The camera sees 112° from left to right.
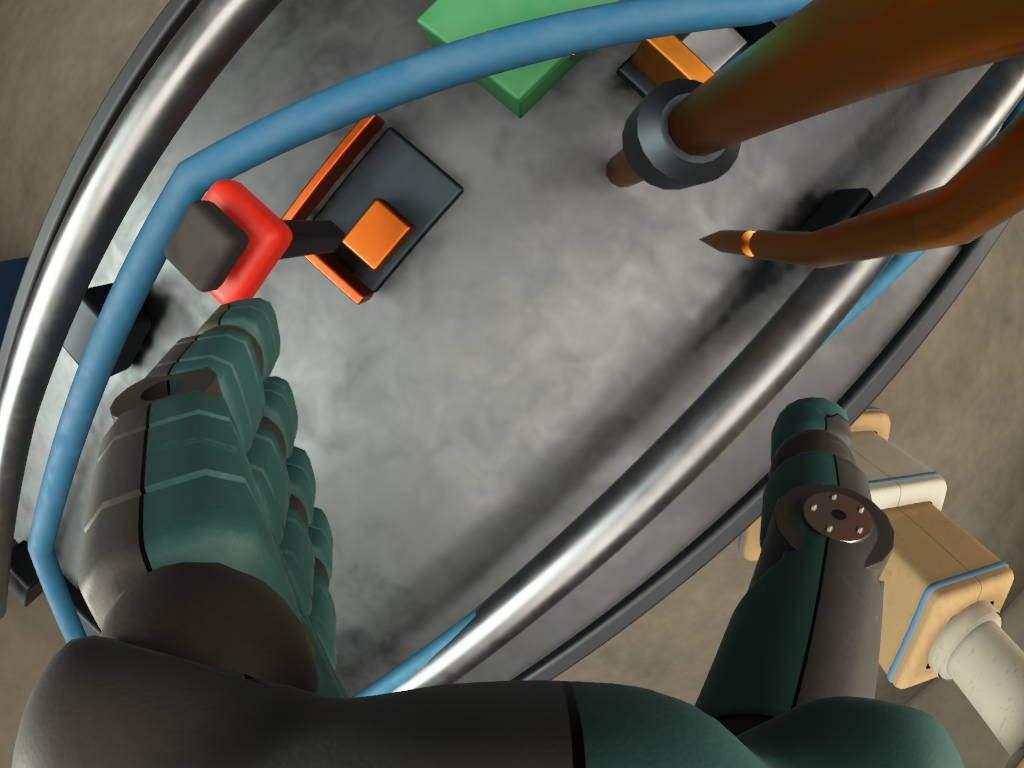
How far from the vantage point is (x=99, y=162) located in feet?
1.123

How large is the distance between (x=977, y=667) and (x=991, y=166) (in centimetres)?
70.2

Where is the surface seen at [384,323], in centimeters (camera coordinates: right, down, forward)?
(-14.2, -6.7, 57.3)

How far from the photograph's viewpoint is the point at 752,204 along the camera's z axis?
1.717ft

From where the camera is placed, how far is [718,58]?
0.438m

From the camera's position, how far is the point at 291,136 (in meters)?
0.324

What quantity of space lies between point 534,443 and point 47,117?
2.023 m

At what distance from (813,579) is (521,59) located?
13.93 inches

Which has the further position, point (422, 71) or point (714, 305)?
point (714, 305)

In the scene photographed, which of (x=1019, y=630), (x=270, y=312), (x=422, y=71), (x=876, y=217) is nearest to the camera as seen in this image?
(x=270, y=312)

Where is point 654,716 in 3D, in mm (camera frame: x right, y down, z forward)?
(10, 23, 30)

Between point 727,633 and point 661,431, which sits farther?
point 661,431

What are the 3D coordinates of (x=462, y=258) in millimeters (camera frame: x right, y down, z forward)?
(-53, -134, 551)

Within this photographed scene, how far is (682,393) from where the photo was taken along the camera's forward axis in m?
0.588

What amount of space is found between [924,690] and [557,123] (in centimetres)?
310.6

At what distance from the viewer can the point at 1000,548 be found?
156.9 cm

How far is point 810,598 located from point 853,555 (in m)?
0.018

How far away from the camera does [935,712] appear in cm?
166.6

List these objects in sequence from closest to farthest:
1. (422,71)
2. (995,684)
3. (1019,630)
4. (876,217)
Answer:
(876,217), (422,71), (995,684), (1019,630)

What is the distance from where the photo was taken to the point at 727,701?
0.072 meters

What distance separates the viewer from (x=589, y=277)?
21.78 inches

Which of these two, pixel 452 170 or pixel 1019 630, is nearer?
pixel 452 170

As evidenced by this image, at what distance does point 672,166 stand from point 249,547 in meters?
0.299
